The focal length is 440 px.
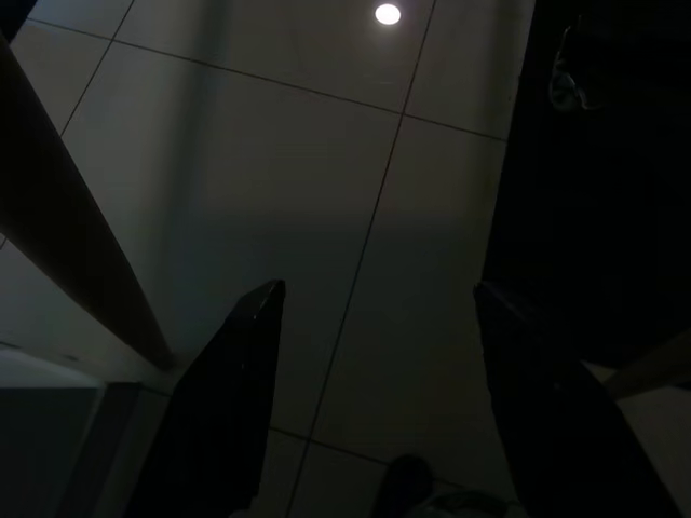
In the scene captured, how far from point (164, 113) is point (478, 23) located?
0.675 m

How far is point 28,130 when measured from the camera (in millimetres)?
195

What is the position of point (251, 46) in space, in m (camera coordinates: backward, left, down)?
(-0.897, 0.202, -0.427)

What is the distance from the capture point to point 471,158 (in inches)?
33.51

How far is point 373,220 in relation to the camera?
31.82 inches

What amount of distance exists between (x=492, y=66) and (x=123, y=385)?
2.955 feet

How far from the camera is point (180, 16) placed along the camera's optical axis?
90.8 cm

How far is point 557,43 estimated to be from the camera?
2.995ft

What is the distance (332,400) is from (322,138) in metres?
0.482

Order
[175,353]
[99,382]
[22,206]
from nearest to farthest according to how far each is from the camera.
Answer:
[22,206] < [99,382] < [175,353]

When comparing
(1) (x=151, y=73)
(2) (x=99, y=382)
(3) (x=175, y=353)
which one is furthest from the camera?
(1) (x=151, y=73)

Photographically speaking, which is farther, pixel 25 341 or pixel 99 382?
pixel 25 341

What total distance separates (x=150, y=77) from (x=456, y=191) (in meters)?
0.641

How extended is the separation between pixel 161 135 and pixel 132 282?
54.8 cm

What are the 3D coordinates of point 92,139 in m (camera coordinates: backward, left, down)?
(-0.833, 0.490, -0.221)

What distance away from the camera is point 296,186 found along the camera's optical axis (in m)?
0.823

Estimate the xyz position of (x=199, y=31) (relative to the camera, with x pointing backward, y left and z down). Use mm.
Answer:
(-901, 310, -460)

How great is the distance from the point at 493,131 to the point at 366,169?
26.7cm

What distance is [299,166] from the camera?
2.736 feet

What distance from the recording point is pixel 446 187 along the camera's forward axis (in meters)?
0.832

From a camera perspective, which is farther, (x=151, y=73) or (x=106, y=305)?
(x=151, y=73)

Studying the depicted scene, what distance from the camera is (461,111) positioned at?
87.6 centimetres

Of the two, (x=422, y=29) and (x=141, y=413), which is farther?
(x=422, y=29)
